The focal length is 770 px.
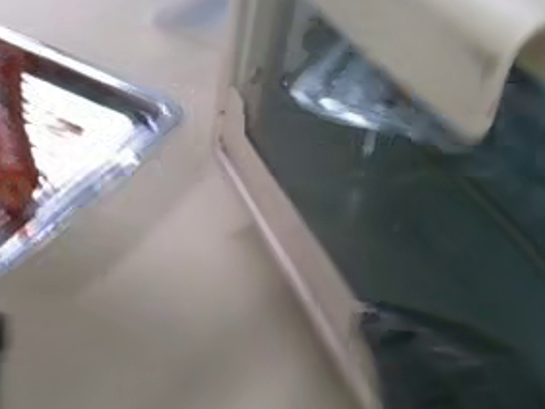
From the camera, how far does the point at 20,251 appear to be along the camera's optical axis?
0.818ft

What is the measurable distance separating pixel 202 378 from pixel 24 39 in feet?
0.627

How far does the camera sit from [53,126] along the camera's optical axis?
32.1cm

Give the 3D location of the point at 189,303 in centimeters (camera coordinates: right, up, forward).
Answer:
(-3.6, -4.2, 32.2)

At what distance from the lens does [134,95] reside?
341 mm

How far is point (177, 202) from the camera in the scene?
37.8 centimetres

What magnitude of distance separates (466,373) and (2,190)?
225mm

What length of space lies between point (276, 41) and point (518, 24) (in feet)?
0.599

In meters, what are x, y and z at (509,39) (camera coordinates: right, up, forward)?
(0.043, 0.030, 0.152)

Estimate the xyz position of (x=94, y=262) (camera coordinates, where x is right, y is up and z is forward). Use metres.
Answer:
(-0.079, -0.026, 0.333)

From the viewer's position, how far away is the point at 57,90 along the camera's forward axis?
1.141 feet

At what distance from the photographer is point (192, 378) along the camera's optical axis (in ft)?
0.947

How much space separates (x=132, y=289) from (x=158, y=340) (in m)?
0.031

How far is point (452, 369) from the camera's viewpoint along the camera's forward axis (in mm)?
80

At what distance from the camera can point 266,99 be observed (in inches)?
13.21

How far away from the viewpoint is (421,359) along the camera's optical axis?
0.281 ft
